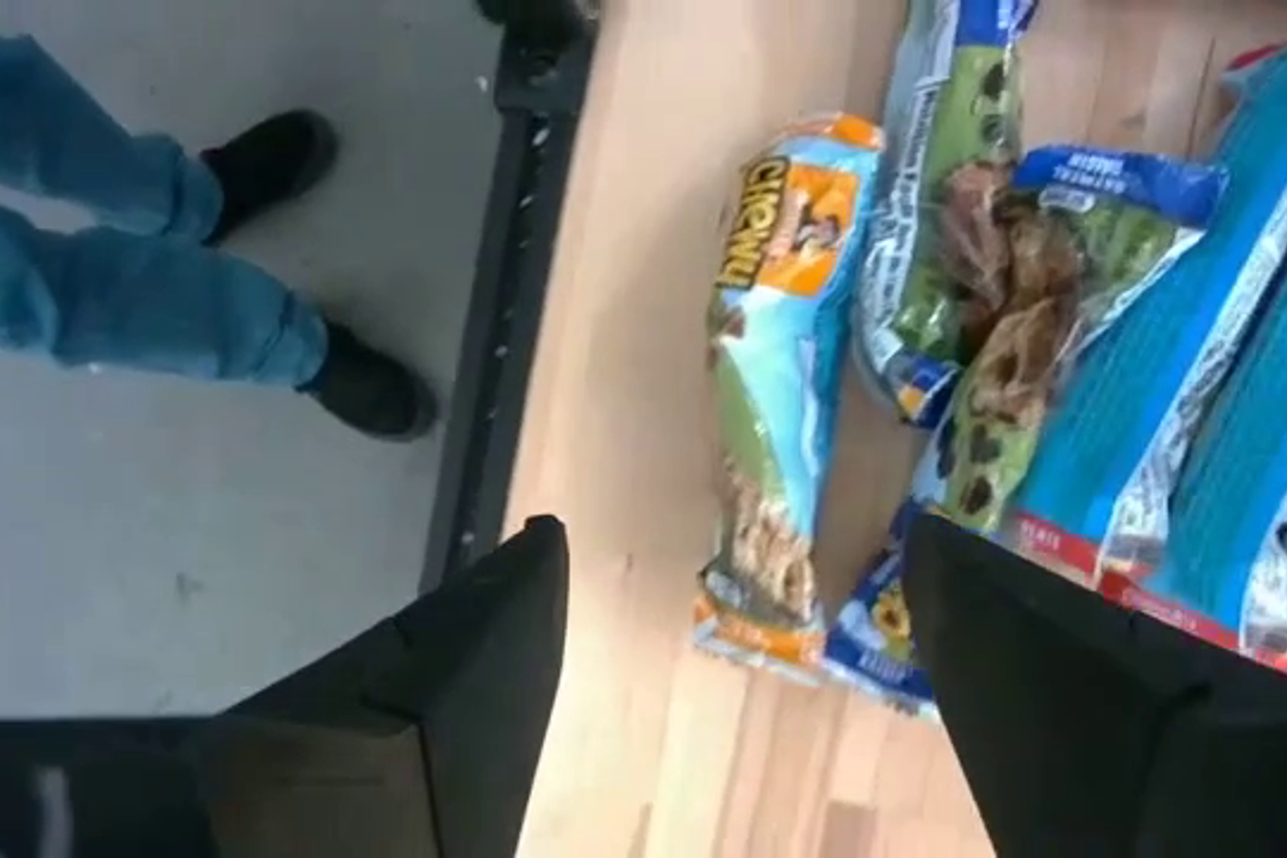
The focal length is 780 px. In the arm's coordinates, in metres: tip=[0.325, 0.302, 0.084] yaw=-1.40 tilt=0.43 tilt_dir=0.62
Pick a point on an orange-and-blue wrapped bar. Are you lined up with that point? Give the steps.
Orange-and-blue wrapped bar: at (773, 454)
Where the gripper would land: (785, 513)
Offset right in the image ≈ -0.003 m
Offset up in the image ≈ 0.014 m
Image right, in the arm's axes = (cos(yaw), sin(yaw)) = (cos(-1.40), sin(-1.40)) = (0.170, -0.985)
Image up, in the arm's axes = (-sin(yaw), cos(yaw)) = (0.985, 0.170)
Move = offset right · image right + offset up · image up = -0.003 · (0.170, -0.985) + 0.014 · (0.985, 0.170) = (0.013, 0.005) m
New position = tip + move = (0.325, 0.302) + (0.013, 0.005) = (0.338, 0.307) m
Distance to move = √(0.013² + 0.005²) = 0.014 m
Lined up (within 0.02 m)? 0.014 < 0.02, so yes
